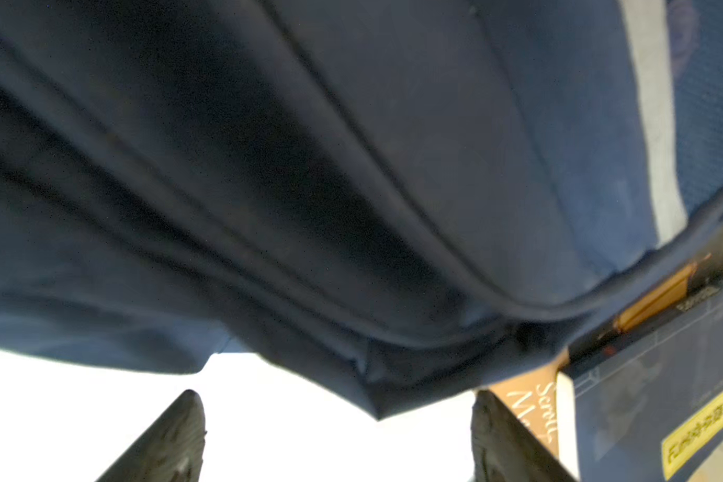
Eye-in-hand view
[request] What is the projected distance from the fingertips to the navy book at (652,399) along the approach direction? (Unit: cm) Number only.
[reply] 8.4
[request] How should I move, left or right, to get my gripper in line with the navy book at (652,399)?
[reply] right
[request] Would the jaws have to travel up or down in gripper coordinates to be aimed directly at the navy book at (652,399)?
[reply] down
